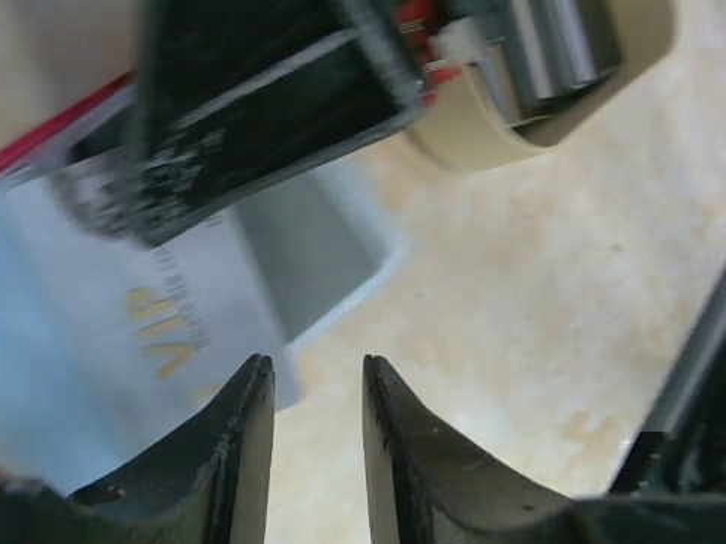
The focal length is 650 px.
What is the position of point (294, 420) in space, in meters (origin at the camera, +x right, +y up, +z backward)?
(-0.024, -0.051, -0.222)

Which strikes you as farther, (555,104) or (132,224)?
(555,104)

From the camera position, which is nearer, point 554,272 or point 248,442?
point 248,442

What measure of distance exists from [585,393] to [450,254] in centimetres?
11.6

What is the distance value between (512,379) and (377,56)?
8.05 inches

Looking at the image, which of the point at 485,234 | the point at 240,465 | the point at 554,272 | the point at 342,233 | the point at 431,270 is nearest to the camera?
the point at 240,465

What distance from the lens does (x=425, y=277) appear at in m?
0.271

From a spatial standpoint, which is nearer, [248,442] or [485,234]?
[248,442]

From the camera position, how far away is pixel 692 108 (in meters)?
0.456

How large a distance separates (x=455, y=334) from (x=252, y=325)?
0.111 meters

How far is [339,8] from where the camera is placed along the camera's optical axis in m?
0.124

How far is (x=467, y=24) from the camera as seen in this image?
0.412 feet

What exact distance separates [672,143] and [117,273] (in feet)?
1.238

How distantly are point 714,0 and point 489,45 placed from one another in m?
0.468

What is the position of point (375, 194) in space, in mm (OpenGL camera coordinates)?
(4, 31, -258)

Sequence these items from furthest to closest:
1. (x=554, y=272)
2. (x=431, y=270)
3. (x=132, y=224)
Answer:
(x=554, y=272), (x=431, y=270), (x=132, y=224)

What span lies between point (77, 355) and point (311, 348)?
0.280 ft

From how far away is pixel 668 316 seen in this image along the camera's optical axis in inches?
15.81

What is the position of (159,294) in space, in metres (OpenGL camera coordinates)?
(-0.059, -0.006, -0.183)

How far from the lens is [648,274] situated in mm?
393

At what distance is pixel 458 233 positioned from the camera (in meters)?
0.287

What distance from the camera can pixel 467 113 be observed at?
0.246 m

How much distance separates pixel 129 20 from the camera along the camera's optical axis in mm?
199
